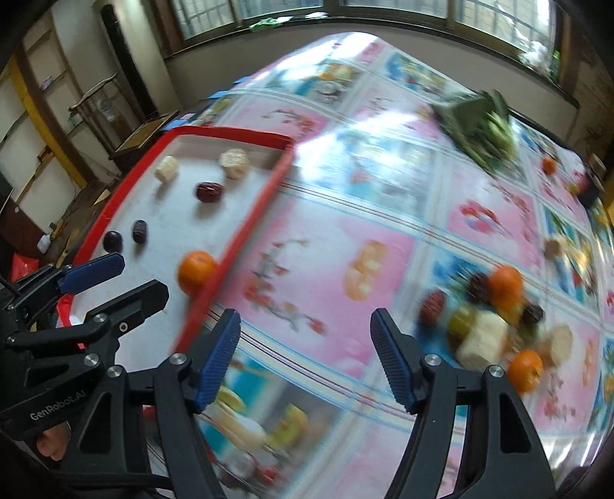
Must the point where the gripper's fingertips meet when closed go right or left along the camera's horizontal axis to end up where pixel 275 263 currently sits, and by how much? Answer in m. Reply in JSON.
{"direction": "left", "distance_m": 0.025}

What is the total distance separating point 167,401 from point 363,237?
178mm

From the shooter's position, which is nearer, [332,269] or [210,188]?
[332,269]

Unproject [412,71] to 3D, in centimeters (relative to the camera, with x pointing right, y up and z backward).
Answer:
(21.0, 35.2, -32.2)

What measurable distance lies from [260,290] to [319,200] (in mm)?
100

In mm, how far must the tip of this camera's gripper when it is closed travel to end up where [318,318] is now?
38

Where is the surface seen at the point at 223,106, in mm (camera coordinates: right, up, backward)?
(-127, 230, -302)

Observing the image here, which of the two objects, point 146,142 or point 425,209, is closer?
point 425,209

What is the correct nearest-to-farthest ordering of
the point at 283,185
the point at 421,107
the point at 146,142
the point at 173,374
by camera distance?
the point at 173,374 → the point at 283,185 → the point at 421,107 → the point at 146,142

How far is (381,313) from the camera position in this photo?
10.6 cm

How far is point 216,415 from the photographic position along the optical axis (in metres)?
0.134

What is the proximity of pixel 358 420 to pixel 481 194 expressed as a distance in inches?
9.81

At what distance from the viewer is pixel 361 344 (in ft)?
0.495

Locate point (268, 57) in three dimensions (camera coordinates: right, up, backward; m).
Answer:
(-0.214, 1.157, -1.029)

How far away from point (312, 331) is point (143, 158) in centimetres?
29.9

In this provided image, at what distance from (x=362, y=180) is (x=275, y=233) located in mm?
103

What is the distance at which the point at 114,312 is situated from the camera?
0.087 metres

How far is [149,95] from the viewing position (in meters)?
1.135

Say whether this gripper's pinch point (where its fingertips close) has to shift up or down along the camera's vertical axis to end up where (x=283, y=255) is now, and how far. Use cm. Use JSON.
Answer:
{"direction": "up", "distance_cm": 3.5}

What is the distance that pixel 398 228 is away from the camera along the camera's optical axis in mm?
193

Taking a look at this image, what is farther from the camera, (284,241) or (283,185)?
(283,185)

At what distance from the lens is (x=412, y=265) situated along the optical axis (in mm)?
174

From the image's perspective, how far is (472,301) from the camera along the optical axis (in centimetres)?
15.1

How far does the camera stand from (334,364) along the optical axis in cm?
14.6

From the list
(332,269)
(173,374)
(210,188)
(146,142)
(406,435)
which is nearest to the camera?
(173,374)

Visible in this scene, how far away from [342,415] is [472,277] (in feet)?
0.453

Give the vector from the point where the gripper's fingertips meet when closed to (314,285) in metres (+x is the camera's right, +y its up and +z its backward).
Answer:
(0.007, 0.012, -0.049)
